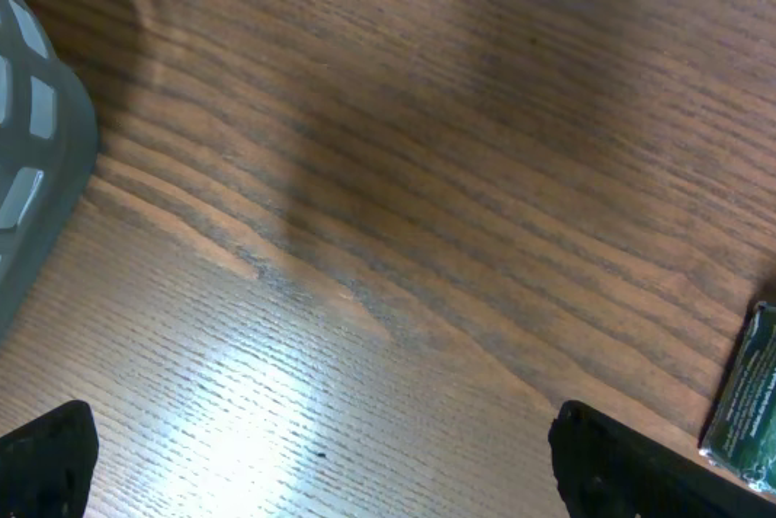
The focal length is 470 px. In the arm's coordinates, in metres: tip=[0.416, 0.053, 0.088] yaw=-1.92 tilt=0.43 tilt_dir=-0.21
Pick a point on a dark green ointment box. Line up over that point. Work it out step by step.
Dark green ointment box: pixel (740, 448)
Going straight down, the gripper lands at: (332, 338)
Error right in the picture ~ 0.151 m
Error up in the picture ~ -0.034 m
Picture right, in the arm's axes = (cos(yaw), sin(yaw)) = (cos(-1.92), sin(-1.92)) = (-0.342, -0.940)
Picture up, in the arm's axes = (-sin(yaw), cos(yaw)) = (0.940, -0.342)
Move = error right * picture right + error up * picture up = 0.151 * (-0.342, -0.940) + (-0.034) * (0.940, -0.342) = (-0.084, -0.130) m
New position = tip + move = (0.416, 0.053) + (-0.084, -0.130) = (0.332, -0.077) m
Distance to move = sqrt((-0.084)**2 + (-0.130)**2) = 0.155 m
Lined up before the move (within 0.02 m)? 0.155 >= 0.02, so no
